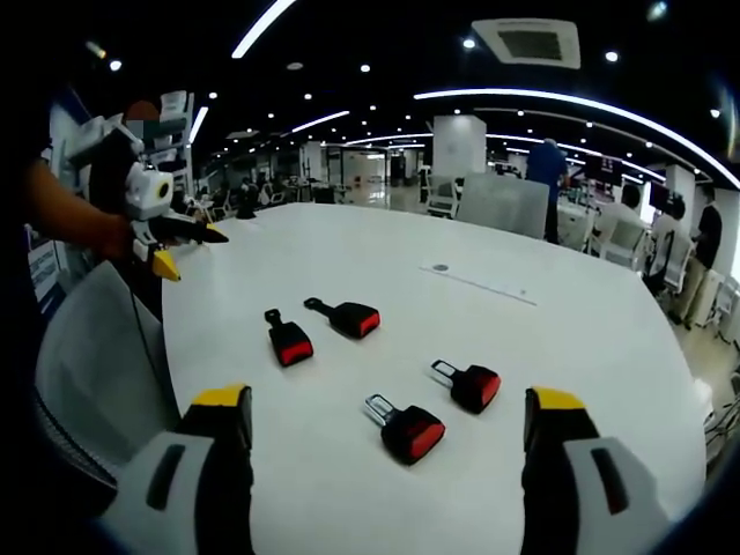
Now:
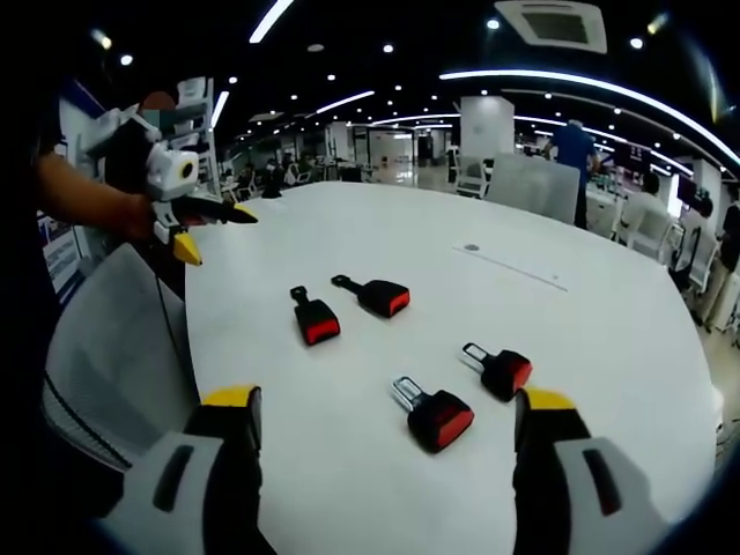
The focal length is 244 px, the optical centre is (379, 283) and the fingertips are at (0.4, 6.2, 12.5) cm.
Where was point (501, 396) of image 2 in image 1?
[471, 409]
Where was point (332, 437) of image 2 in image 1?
[309, 453]
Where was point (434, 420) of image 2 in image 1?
[406, 433]
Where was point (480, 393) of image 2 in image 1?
[450, 407]
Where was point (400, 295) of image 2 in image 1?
[370, 316]
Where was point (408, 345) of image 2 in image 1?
[379, 364]
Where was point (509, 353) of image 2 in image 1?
[477, 368]
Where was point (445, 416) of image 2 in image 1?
[417, 430]
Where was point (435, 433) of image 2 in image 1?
[408, 446]
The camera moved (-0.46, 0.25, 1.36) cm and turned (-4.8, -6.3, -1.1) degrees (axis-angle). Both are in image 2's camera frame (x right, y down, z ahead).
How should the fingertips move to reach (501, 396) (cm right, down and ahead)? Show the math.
In image 1: (471, 409)
Lens distortion: too large to triangulate
Estimated depth ≈ 21.2 cm
Right of the camera ≈ 12.7 cm
Down from the camera ≈ 11.7 cm
From the fingertips = (right, down, depth) − fingertips = (12.7, 11.7, 21.2) − (0.4, 6.2, 12.5) = (12.3, 5.5, 8.7) cm
Between the fingers? no
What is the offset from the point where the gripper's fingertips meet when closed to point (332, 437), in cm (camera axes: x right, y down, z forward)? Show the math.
In image 1: (309, 453)
Lens distortion: too large to triangulate
Estimated depth ≈ 19.3 cm
Right of the camera ≈ -4.4 cm
Down from the camera ≈ 14.4 cm
From the fingertips = (right, down, depth) − fingertips = (-4.4, 14.4, 19.3) − (0.4, 6.2, 12.5) = (-4.8, 8.2, 6.8) cm
Between the fingers? no
